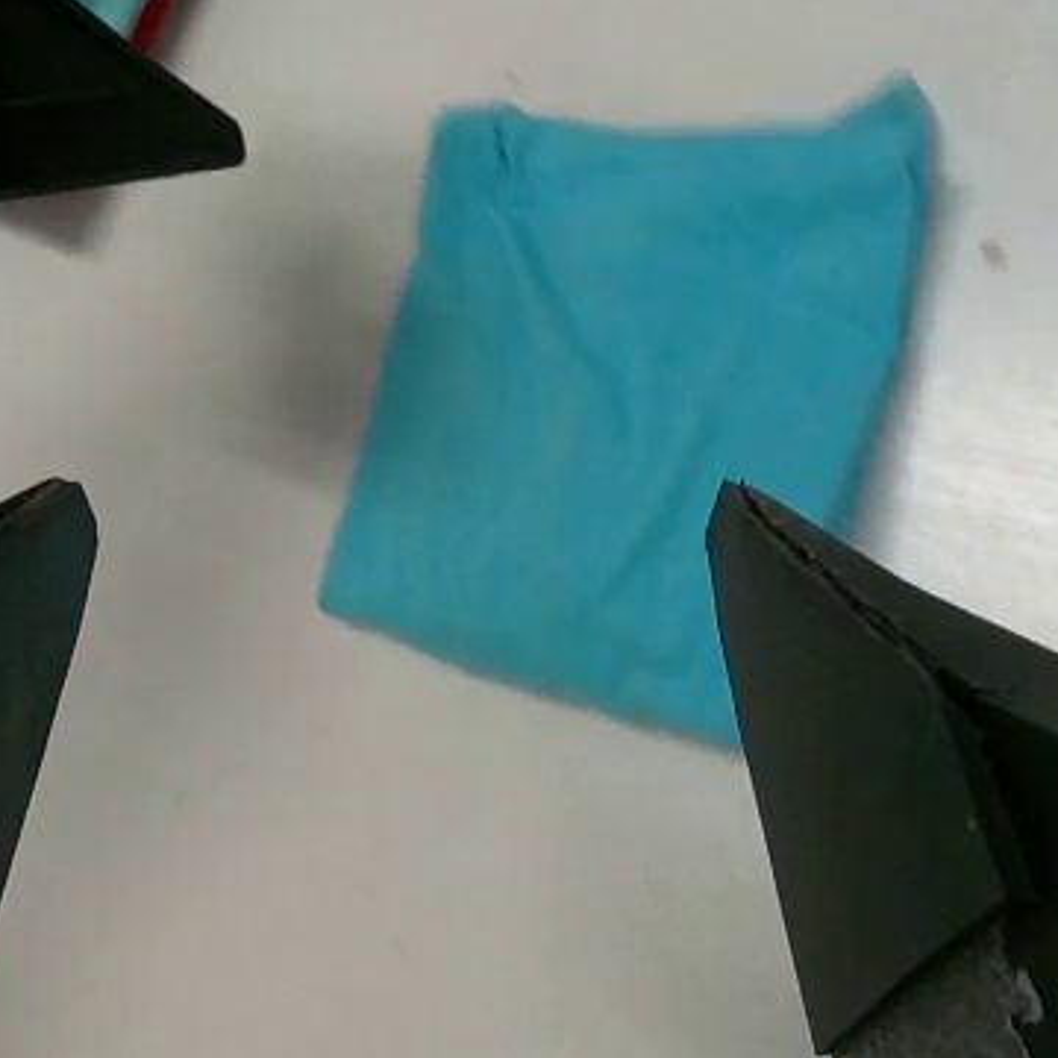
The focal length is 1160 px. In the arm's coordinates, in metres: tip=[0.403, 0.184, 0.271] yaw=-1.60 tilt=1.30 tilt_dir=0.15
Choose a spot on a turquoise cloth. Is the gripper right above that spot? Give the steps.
Turquoise cloth: at (645, 321)
Spot straight below the gripper: (877, 691)
Gap right in the image: about -0.056 m
Gap up in the image: about 0.122 m
Image right, in the arm's axes = (cos(yaw), sin(yaw)) = (cos(-1.60), sin(-1.60)) = (-0.029, -1.000)
Image up, in the arm's axes = (-sin(yaw), cos(yaw)) = (1.000, -0.029)
Move = gap right * image right + gap up * image up = -0.056 * (-0.029, -1.000) + 0.122 * (1.000, -0.029) = (0.124, 0.052) m
New position = tip + move = (0.403, 0.184) + (0.124, 0.052) = (0.527, 0.236) m
Distance to move = sqrt(0.124^2 + 0.052^2) = 0.134 m
Lined up (within 0.02 m)? 0.134 >= 0.02, so no
